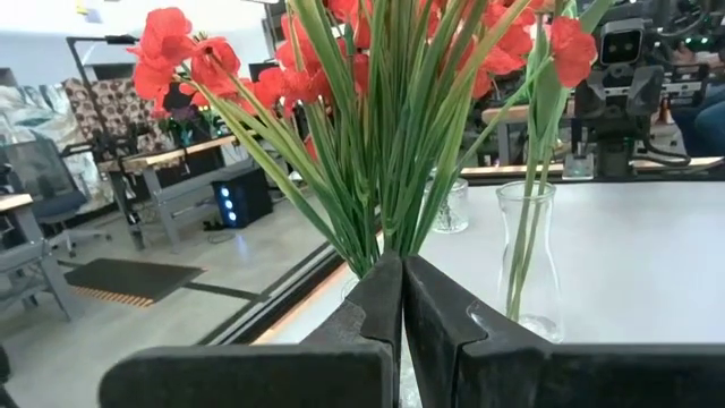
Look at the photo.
pixel (135, 324) z distance from camera ... 2.26 m.
distance camera to pixel (240, 240) ... 3.27 m.
sensor-to-pixel (84, 380) distance ... 1.84 m.
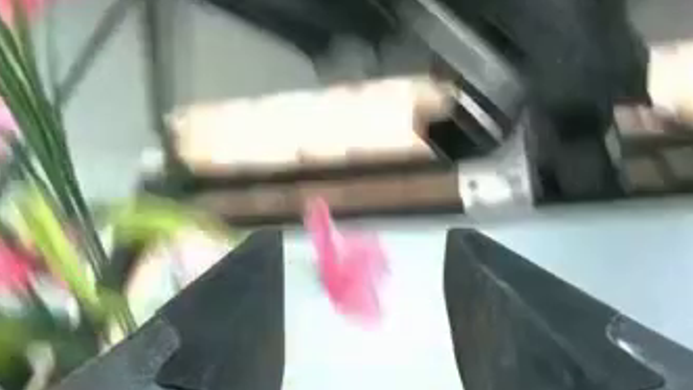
pixel (359, 185) z distance from camera ... 0.56 m.
distance camera to pixel (484, 370) ... 0.09 m.
sensor-to-pixel (687, 288) distance ... 0.43 m.
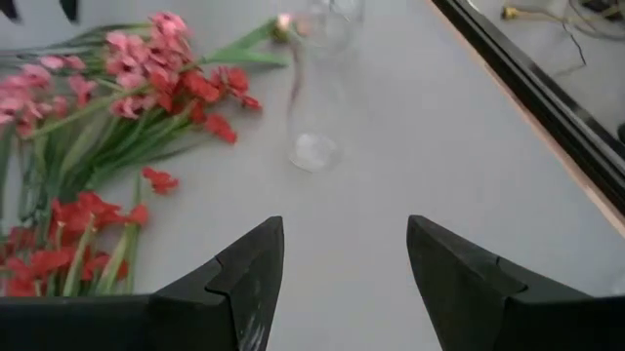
pixel (576, 69) z distance from camera ... 1.91 m.
distance camera to pixel (449, 292) ... 0.08 m.
sensor-to-pixel (482, 58) distance ... 0.44 m.
